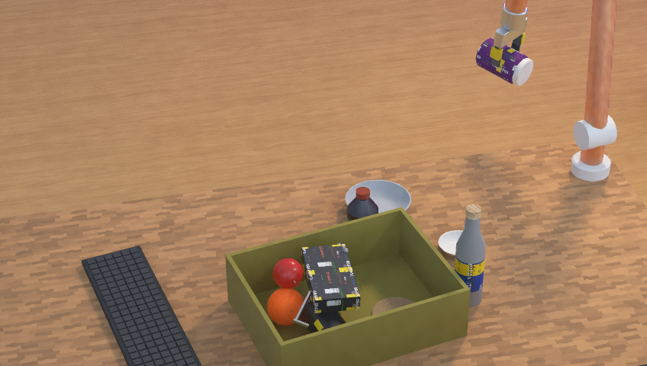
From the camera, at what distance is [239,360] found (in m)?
2.64

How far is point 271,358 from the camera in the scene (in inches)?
101.40

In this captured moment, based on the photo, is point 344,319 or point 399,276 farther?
point 399,276

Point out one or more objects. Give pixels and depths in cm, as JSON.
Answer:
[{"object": "jar", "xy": [509, 63], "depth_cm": 339.0}, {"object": "keyboard", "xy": [138, 310], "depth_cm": 273.6}]

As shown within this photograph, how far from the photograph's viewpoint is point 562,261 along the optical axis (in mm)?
2887

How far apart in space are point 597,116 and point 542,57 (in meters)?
2.13

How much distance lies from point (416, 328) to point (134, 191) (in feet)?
6.58

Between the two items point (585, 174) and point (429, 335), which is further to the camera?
point (585, 174)

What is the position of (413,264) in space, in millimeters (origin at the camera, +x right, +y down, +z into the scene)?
(191, 172, 2840)

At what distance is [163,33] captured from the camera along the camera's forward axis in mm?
5317

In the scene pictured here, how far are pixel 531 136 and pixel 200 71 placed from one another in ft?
4.20

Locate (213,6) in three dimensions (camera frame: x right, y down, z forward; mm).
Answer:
(-452, -724, 5499)

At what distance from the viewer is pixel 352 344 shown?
257.0cm

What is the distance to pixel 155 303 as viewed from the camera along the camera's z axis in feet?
9.05

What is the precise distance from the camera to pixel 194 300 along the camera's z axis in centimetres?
278.9

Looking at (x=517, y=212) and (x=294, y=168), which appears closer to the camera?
(x=517, y=212)

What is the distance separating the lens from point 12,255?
114.81 inches

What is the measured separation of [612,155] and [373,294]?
2030 mm
